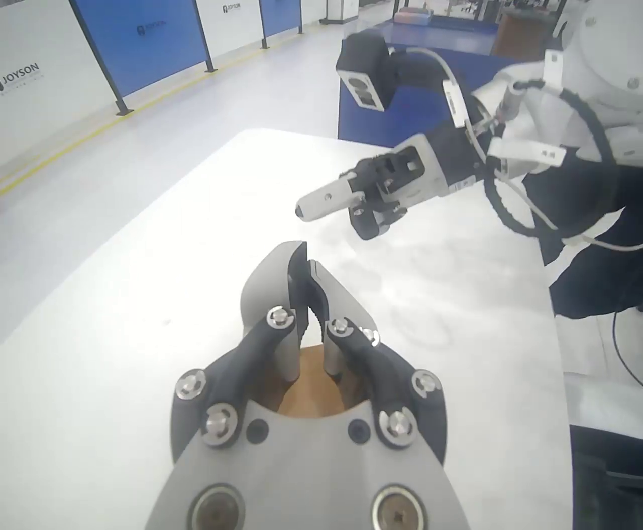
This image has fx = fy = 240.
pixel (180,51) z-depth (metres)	2.605
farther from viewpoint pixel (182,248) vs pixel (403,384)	pixel (182,248)
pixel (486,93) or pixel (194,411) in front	pixel (194,411)
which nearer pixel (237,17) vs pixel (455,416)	pixel (455,416)
